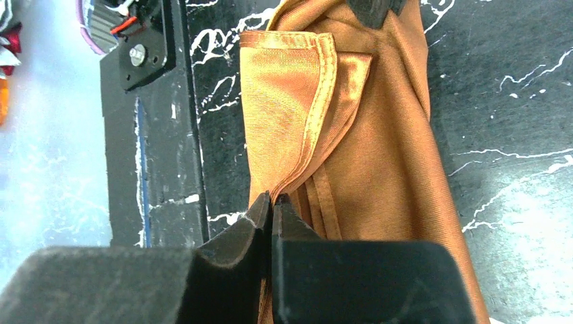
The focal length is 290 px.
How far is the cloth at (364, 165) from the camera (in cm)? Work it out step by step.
Actual size ≈ 9.7 cm
Endpoints: (250, 191), (437, 150)
Size in pixels = √((437 - 250)² + (191 - 150)²) = 191 px
Distance from the camera = focal length · actual size / size in pixels = 290 · 9.7 / 191 = 14.7 cm
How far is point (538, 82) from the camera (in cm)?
11.9
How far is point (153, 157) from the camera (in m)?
0.25
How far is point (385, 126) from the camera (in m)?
0.14
